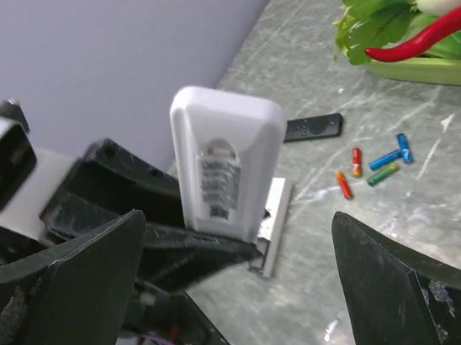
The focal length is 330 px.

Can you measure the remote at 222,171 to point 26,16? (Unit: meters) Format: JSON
{"answer_m": 0.598}

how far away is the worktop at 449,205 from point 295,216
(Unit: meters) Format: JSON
{"answer_m": 0.205}

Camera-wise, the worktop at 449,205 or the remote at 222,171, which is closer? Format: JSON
{"answer": "remote"}

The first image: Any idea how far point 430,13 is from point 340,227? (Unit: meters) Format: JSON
{"answer_m": 0.312}

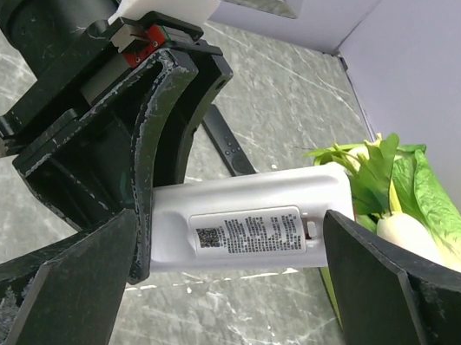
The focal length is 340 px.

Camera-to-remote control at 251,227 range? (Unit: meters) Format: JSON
{"answer_m": 0.161}

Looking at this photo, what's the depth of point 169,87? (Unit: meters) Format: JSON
{"answer_m": 0.135}

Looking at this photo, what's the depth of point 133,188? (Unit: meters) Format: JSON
{"answer_m": 0.157}

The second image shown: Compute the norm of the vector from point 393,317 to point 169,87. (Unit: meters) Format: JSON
{"answer_m": 0.108}

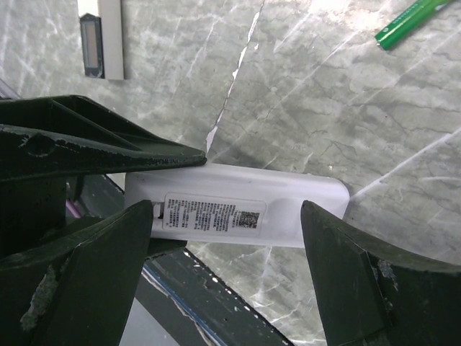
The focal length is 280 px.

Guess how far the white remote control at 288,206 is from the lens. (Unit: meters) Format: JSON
{"answer_m": 0.163}

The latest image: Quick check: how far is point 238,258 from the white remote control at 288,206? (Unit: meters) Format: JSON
{"answer_m": 0.103}

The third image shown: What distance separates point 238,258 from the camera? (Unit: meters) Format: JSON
{"answer_m": 0.246}

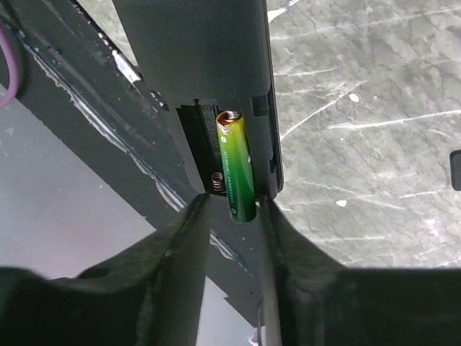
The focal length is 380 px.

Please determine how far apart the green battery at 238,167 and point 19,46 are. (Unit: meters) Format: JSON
{"answer_m": 0.284}

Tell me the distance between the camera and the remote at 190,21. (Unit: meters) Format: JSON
{"answer_m": 0.089}

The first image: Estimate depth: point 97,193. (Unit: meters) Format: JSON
{"answer_m": 0.216}

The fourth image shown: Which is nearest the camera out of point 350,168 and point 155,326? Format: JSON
{"answer": "point 155,326"}

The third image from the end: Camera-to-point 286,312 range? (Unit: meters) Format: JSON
{"answer_m": 0.472}

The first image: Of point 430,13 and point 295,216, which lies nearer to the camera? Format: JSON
{"answer": "point 430,13"}

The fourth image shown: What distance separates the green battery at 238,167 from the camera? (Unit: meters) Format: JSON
{"answer_m": 0.127}

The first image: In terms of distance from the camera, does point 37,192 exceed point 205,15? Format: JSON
{"answer": false}

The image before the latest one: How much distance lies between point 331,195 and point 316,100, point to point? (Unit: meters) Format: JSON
{"answer_m": 0.061}

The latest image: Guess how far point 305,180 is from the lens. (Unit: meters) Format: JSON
{"answer_m": 0.343}

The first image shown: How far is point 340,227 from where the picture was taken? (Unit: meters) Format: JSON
{"answer_m": 0.135}

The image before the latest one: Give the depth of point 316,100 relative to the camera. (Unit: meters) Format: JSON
{"answer_m": 0.181}

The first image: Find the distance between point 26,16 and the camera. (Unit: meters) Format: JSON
{"answer_m": 0.574}

